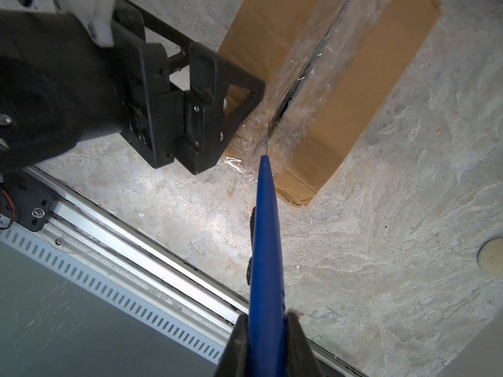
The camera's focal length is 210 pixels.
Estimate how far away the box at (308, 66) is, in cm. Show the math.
True size ≈ 13.0 cm
Edge pixels: (235, 18), (376, 111)
Apparent size = sqrt((376 - 235)^2 + (111 - 18)^2) = 169 px
Distance = focal length * true size / apparent size = 210 * 13.0 / 169 = 16.2 cm
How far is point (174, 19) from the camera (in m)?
0.288
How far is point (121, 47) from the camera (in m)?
0.102
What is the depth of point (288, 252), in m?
0.371
